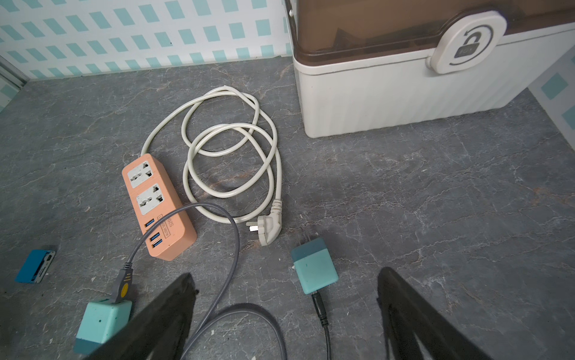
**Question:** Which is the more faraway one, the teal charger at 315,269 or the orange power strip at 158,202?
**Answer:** the orange power strip

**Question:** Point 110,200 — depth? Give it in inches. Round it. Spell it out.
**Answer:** thirteen inches

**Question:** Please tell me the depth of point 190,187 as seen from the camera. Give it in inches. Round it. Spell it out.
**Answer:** thirteen inches

